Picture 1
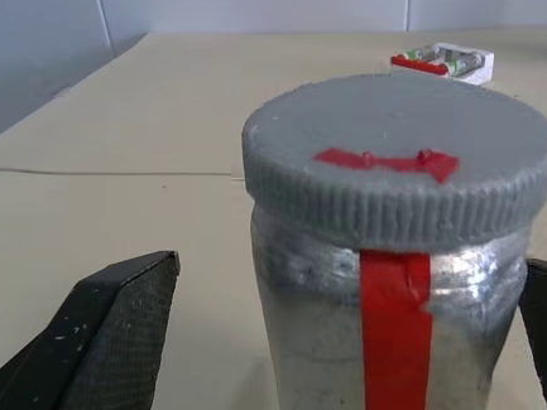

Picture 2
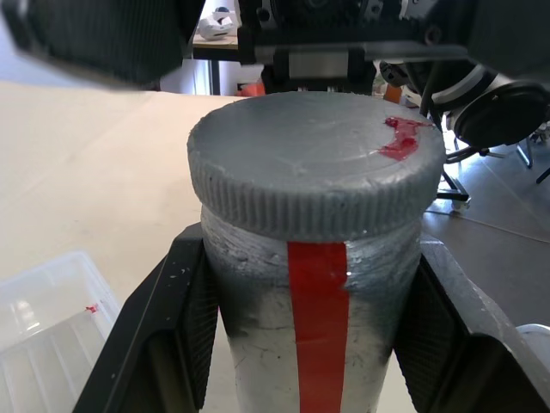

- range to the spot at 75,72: 0.067 metres
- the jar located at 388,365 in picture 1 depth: 0.066 metres
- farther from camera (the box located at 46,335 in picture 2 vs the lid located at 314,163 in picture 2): the box
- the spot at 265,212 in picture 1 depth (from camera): 0.070 metres
